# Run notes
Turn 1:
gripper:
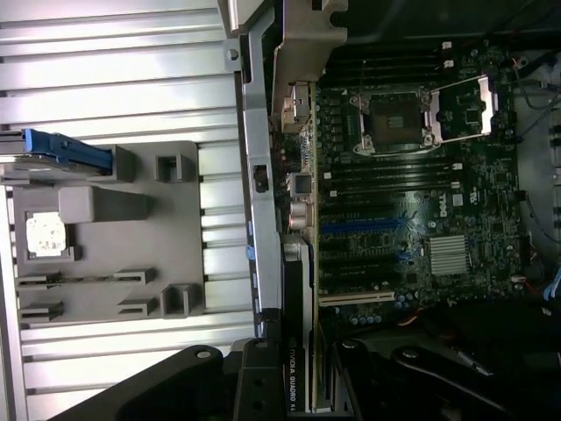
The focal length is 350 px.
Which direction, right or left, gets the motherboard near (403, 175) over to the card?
left

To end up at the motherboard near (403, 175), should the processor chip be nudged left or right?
right

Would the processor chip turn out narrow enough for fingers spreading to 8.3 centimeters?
yes

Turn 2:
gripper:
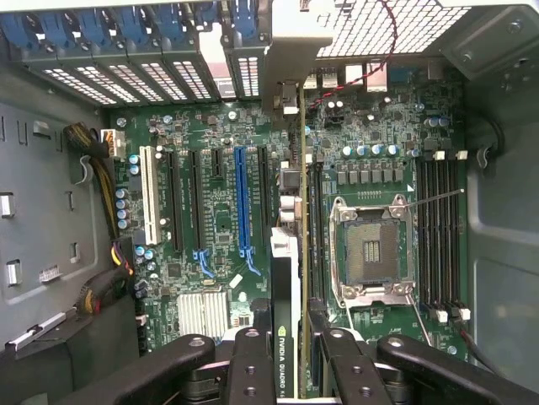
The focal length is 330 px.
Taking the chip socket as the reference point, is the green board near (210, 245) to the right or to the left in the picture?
left

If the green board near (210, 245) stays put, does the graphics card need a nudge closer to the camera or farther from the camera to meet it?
farther

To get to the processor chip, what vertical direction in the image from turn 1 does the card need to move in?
up

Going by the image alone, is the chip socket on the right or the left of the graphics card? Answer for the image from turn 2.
right

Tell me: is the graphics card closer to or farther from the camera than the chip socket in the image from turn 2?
closer

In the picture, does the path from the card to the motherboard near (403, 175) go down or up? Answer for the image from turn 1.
up

